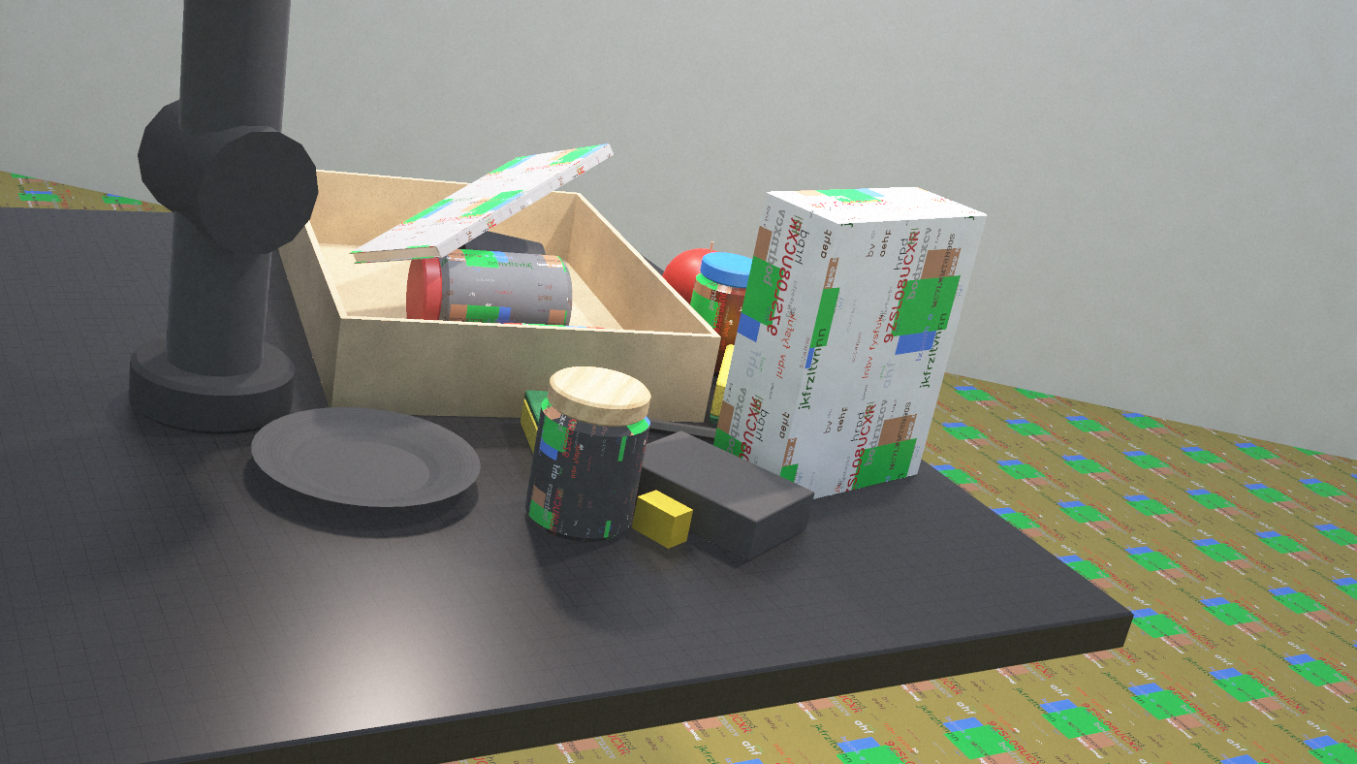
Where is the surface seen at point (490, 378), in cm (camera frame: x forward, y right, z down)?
(109.3, -14.3, -0.3)

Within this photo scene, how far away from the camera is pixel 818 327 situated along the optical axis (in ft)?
3.269

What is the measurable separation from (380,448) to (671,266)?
438 mm

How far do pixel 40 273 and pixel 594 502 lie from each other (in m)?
0.582

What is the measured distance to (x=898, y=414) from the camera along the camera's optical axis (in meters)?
1.103

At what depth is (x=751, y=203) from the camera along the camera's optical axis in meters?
3.553

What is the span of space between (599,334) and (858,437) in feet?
0.700

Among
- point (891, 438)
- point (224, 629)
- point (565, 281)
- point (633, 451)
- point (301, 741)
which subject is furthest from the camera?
point (565, 281)

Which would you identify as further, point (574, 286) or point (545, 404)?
point (574, 286)

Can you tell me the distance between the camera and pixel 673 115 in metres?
3.501

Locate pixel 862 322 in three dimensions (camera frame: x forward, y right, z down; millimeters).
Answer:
(1027, 131, -43)

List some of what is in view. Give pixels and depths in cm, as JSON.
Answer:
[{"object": "book", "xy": [480, 206], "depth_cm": 121.9}, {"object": "block", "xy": [662, 519], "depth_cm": 95.9}]

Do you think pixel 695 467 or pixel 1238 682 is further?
pixel 1238 682

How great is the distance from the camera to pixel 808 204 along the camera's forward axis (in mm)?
1001

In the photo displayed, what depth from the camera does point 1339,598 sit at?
2810 mm

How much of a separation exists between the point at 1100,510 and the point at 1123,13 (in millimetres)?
1165

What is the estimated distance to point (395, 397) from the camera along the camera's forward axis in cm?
107.2

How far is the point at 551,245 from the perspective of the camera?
149.5 cm
